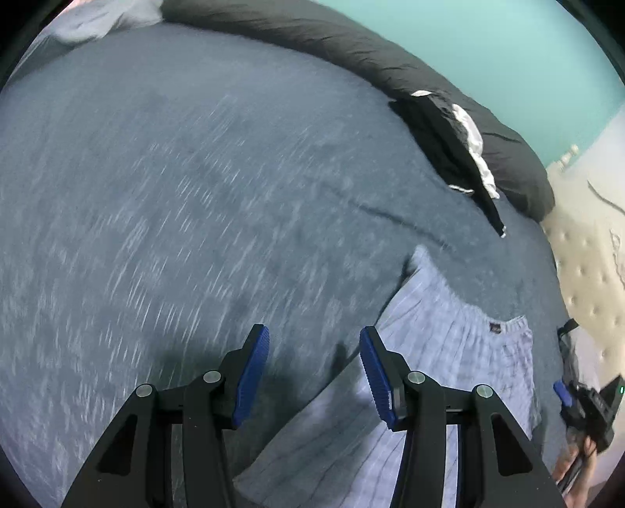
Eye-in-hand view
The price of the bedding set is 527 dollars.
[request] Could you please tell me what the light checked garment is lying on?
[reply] The grey-blue bed cover
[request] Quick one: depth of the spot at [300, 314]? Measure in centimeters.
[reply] 14.8 centimeters
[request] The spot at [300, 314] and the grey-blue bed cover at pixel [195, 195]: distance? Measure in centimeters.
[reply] 10.9 centimeters
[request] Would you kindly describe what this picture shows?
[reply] A gripper with two black, blue-tipped fingers is over a bed with a grey-blue cover, where a light checked garment and a black and white piece of clothing are lying, while a hand holds another device at the right edge.
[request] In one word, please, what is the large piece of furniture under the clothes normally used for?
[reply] Sleeping
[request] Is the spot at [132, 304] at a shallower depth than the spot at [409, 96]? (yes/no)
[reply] yes
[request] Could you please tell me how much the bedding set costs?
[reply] The bedding set costs 527 dollars.
